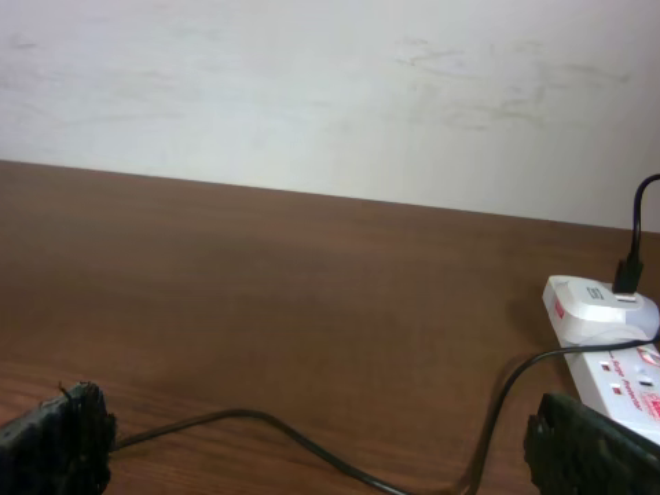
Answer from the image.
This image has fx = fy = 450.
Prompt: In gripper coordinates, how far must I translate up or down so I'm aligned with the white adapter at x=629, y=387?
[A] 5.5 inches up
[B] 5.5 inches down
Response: [B]

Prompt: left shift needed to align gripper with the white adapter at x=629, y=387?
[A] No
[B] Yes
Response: [A]

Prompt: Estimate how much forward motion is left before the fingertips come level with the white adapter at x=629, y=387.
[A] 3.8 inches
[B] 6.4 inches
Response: [B]

